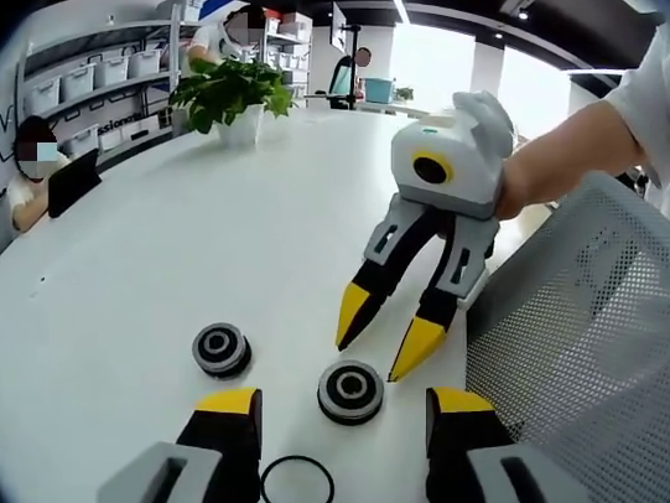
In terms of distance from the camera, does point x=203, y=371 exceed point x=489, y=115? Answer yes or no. yes
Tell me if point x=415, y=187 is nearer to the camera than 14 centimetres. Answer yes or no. no
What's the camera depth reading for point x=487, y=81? Relative to the camera, point x=487, y=81 sits at a depth of 374.1 centimetres.
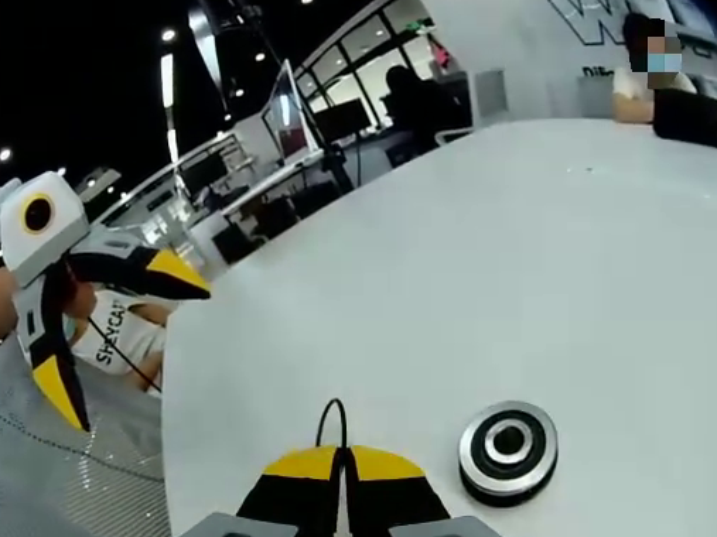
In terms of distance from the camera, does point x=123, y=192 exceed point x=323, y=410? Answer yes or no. yes
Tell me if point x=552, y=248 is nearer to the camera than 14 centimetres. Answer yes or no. no
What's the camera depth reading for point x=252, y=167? Relative to the camera, point x=252, y=167 sits at a depth of 420.8 centimetres.
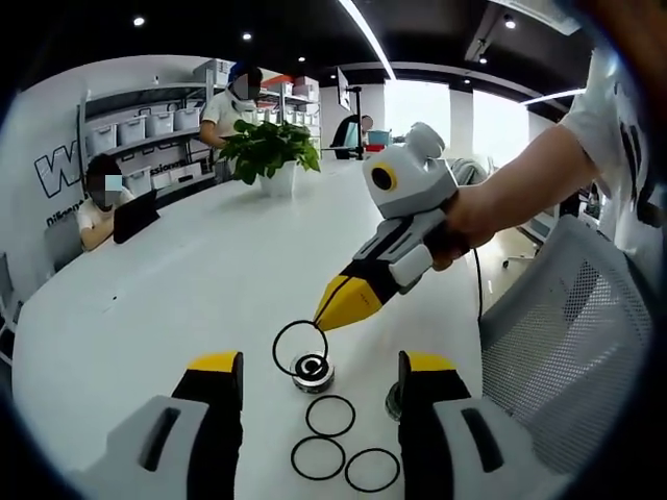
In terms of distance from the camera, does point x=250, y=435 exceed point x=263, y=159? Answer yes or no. no
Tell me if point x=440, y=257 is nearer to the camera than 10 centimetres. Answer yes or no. no
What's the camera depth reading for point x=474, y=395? Relative to the camera, point x=474, y=395 sits at a depth of 15.3 centimetres.
